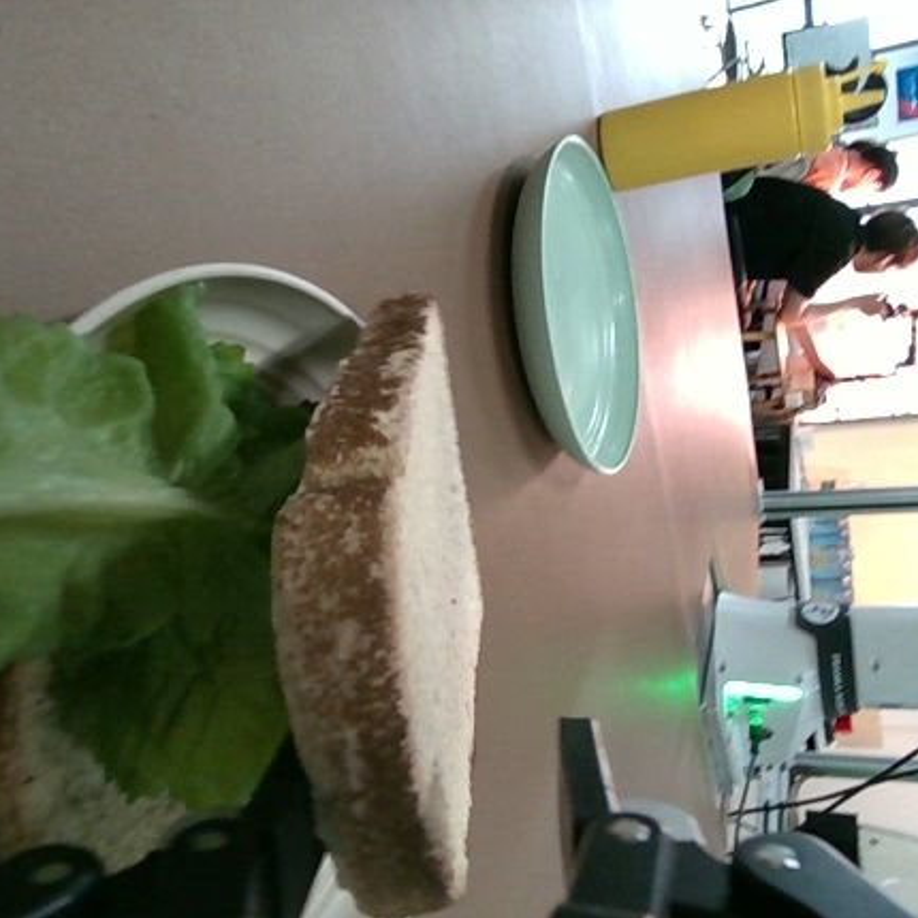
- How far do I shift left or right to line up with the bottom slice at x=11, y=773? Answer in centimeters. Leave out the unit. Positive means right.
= -7.7
